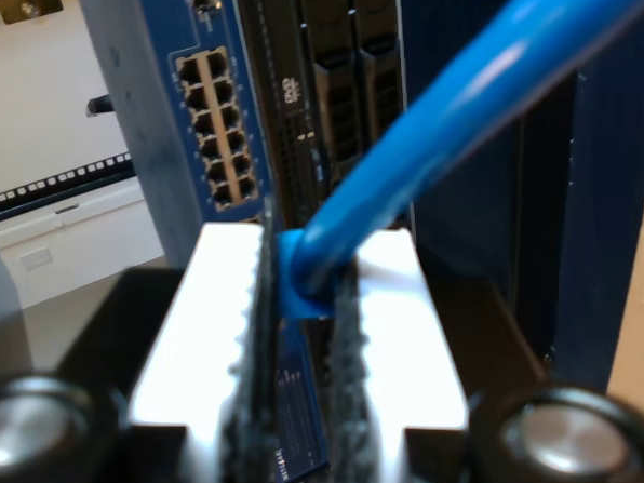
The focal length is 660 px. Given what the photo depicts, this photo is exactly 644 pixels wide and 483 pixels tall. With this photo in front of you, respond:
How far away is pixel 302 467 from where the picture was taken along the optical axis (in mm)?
495

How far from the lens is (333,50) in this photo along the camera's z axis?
341 mm

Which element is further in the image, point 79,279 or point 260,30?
point 79,279

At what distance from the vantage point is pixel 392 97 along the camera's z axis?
14.40 inches

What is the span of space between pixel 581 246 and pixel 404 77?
0.216m

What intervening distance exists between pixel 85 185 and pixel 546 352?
72.8 centimetres

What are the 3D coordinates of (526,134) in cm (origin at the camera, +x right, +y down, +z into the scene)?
(13.9, -7.3, 44.9)

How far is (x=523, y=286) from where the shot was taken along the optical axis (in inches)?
20.34

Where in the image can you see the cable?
(446,109)

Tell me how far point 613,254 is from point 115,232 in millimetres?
2841

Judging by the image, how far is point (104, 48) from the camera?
1.466 ft

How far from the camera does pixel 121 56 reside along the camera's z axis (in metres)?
0.396

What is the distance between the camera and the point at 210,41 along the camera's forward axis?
32.3cm

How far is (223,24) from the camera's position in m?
0.321

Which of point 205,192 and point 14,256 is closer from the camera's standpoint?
point 205,192

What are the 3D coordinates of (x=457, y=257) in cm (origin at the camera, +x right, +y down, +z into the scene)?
(13.1, 1.6, 63.5)

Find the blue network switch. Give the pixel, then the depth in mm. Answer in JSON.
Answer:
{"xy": [156, 119], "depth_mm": 373}
